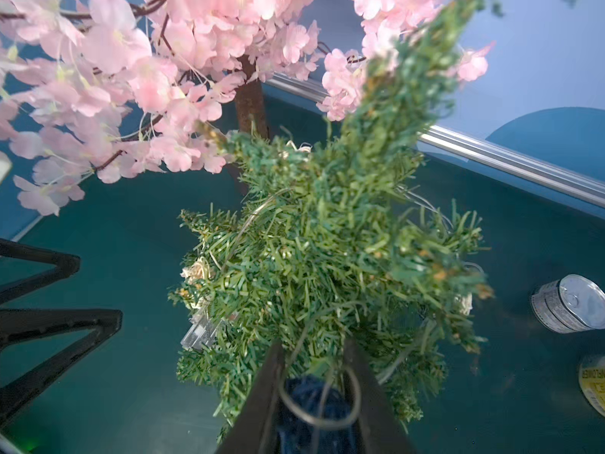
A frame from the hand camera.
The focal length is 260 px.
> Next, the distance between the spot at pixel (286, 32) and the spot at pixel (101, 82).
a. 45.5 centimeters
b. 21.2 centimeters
b. 21.2 centimeters
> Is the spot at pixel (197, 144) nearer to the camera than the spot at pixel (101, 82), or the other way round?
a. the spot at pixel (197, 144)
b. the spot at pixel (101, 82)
b. the spot at pixel (101, 82)
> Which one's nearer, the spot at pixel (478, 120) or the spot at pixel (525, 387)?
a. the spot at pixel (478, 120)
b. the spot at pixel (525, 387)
b. the spot at pixel (525, 387)
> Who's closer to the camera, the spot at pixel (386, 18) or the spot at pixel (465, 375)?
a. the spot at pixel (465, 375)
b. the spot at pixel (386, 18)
b. the spot at pixel (386, 18)
